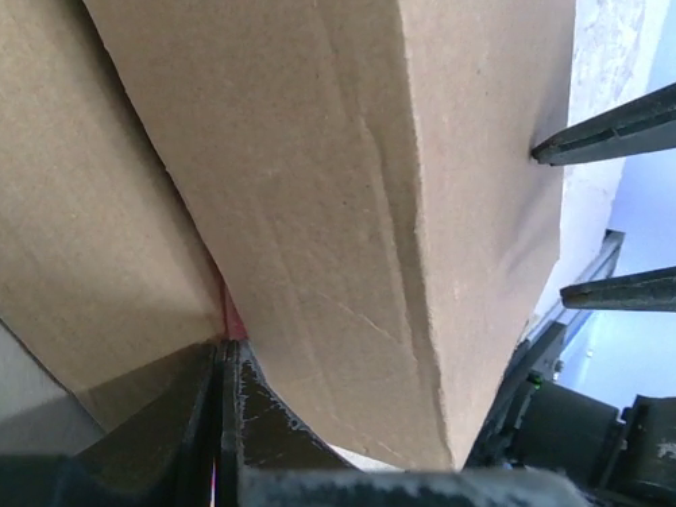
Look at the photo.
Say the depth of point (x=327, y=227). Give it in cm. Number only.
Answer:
10.1
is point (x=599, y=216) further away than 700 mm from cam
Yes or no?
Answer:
No
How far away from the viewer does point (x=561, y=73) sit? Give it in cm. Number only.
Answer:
15.0
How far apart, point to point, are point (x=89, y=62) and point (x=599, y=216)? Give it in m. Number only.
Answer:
0.531
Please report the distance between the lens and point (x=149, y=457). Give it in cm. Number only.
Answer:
7.4
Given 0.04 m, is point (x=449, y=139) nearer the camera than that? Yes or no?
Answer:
No
